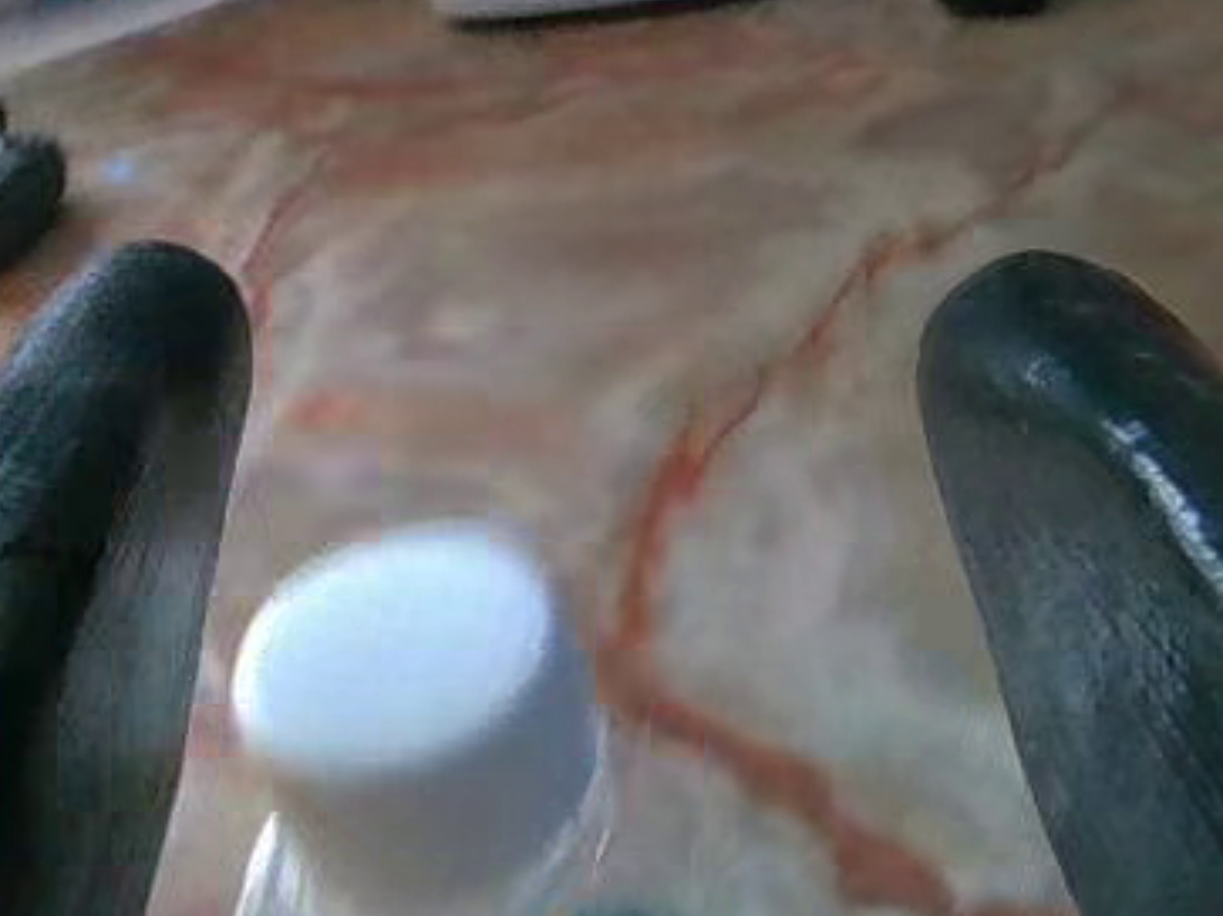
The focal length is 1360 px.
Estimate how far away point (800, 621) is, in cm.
29.1
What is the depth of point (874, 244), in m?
0.419
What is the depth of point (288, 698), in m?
0.112
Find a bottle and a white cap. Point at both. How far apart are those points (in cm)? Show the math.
Bottle: at (456, 914), depth ~ 11.1 cm
White cap: at (416, 718), depth ~ 10.7 cm
Difference across the image ~ 1.8 cm
Depth difference = 11.1 - 10.7 = 0.4 cm
Total distance = sqrt(difference across the image**2 + depth difference**2) = sqrt(1.8**2 + 0.4**2) = 1.8 cm
